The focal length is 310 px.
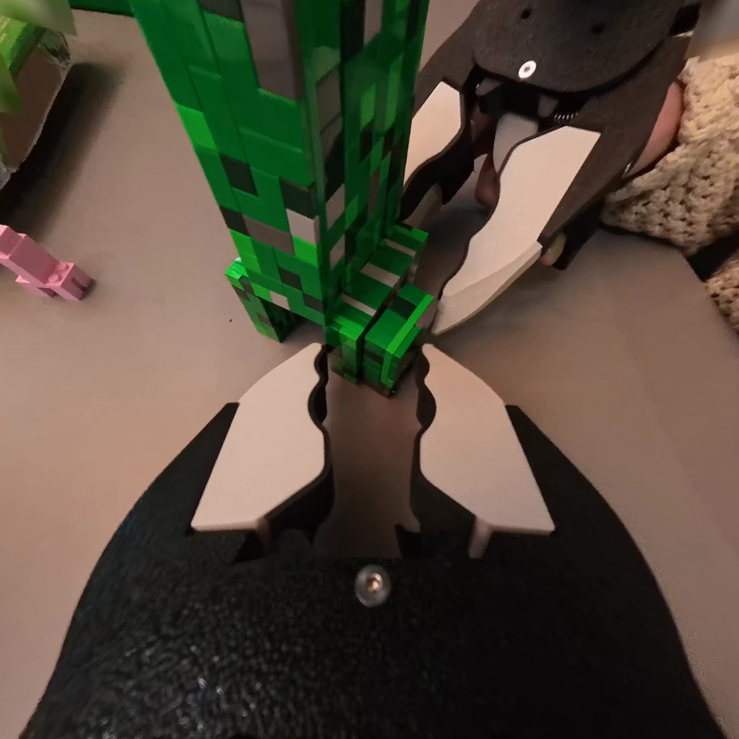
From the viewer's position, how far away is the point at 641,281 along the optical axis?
19.8 cm

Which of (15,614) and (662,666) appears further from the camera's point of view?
(15,614)

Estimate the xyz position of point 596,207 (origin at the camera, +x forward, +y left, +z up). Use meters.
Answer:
(0.146, -0.107, 0.076)

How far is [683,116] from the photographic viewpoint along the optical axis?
0.490 feet

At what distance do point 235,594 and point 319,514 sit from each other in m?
0.028

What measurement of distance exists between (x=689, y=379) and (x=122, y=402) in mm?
299

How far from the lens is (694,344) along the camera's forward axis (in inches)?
7.07

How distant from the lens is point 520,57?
0.123 m

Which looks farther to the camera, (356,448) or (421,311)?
(356,448)

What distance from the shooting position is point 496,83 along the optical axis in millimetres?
131

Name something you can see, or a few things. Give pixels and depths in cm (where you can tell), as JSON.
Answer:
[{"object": "small green foot block", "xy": [396, 336], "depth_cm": 11.8}, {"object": "pink lego pig", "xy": [44, 268], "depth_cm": 16.3}, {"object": "box", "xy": [24, 100]}, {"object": "knit sleeve", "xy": [679, 180], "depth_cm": 16.9}]

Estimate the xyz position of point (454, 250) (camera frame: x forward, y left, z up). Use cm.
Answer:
(20.3, -5.6, 7.8)

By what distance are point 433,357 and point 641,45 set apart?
4.94 inches

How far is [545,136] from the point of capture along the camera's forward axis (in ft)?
0.397

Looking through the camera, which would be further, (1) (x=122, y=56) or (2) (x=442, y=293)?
(1) (x=122, y=56)

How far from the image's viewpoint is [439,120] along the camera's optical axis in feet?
0.468

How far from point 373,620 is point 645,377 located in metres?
0.199

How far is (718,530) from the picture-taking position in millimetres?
140
